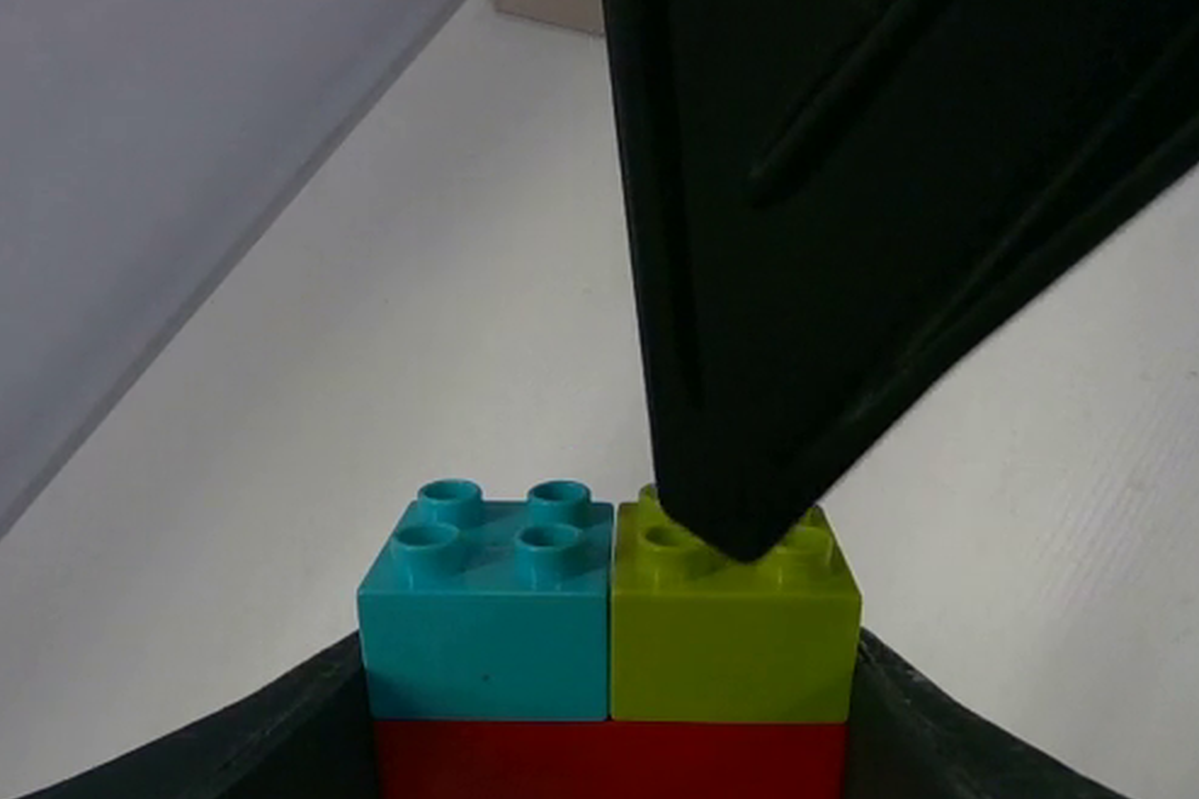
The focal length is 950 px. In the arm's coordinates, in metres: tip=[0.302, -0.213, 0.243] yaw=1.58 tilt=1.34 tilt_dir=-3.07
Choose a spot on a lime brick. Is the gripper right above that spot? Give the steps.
Lime brick: at (717, 637)
Spot straight below the gripper: (606, 650)
Gap right in the image ≈ 0.023 m
Gap up in the image ≈ -0.009 m
Image right, in the arm's axes = (cos(yaw), sin(yaw)) = (cos(1.58), sin(1.58)) = (-0.009, 1.000)
Image up, in the arm's axes = (-sin(yaw), cos(yaw)) = (-1.000, -0.009)
Move = gap right × image right + gap up × image up = 0.023 × (-0.009, 1.000) + (-0.009) × (-1.000, -0.009) = (0.009, 0.023) m
New position = tip + move = (0.302, -0.213) + (0.009, 0.023) = (0.311, -0.190) m
Distance to move = √(0.009² + 0.023²) = 0.025 m
Lined up (within 0.02 m)? 0.025 ≥ 0.02, so no
